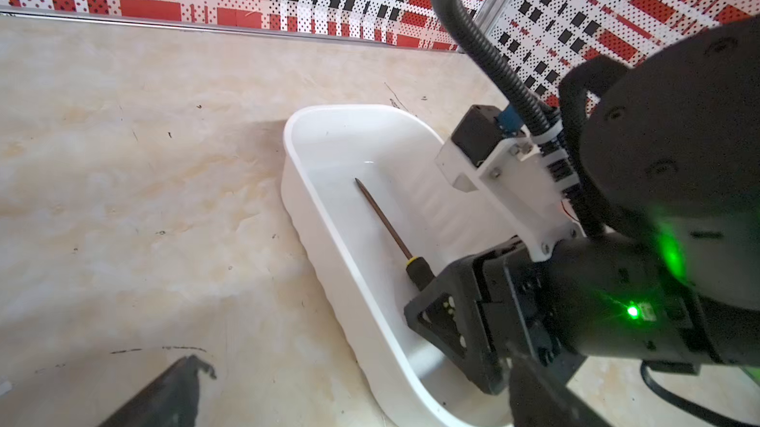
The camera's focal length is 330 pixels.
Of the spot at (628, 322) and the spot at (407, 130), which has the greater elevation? spot at (628, 322)
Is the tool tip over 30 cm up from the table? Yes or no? No
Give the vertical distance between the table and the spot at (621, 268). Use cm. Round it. 14
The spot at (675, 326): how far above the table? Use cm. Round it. 14
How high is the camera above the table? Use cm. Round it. 22
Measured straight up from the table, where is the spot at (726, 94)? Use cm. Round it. 21
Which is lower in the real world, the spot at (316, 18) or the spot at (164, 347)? spot at (164, 347)
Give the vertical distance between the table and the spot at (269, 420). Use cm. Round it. 0
